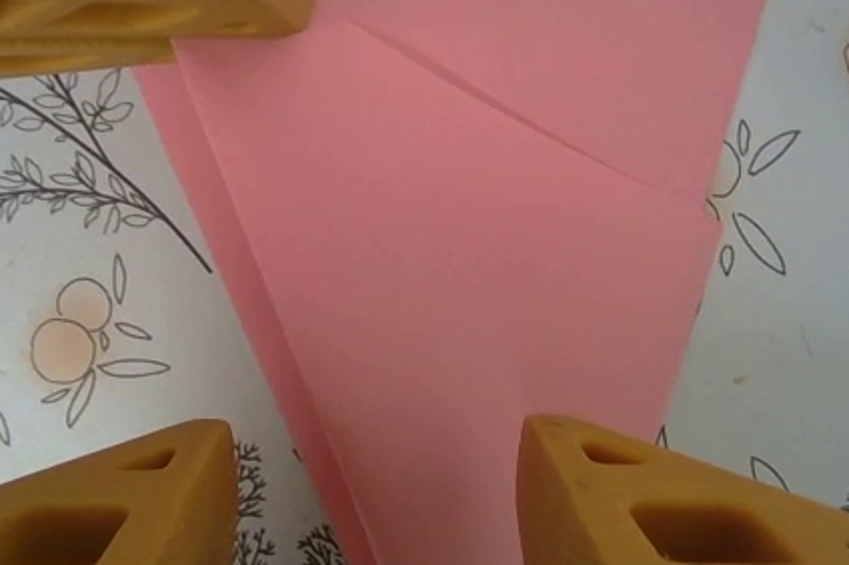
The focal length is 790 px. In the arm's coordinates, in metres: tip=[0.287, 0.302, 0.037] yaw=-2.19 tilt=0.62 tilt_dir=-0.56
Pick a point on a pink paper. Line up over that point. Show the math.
Pink paper: pixel (471, 277)
Where the gripper would land: (384, 428)
Offset right in the picture ≈ 0.014 m
Offset up in the picture ≈ 0.022 m
Picture right, in the arm's axes = (cos(yaw), sin(yaw)) = (cos(-2.19), sin(-2.19)) = (-0.580, -0.814)
Picture up, in the arm's axes = (-sin(yaw), cos(yaw)) = (0.814, -0.580)
Move = offset right · picture right + offset up · picture up = 0.014 · (-0.580, -0.814) + 0.022 · (0.814, -0.580) = (0.010, -0.024) m
New position = tip + move = (0.287, 0.302) + (0.010, -0.024) = (0.297, 0.278) m
Length of the move = √(0.010² + (-0.024)²) = 0.026 m
Lined up before the move (within 0.02 m)? 0.026 ≥ 0.02, so no
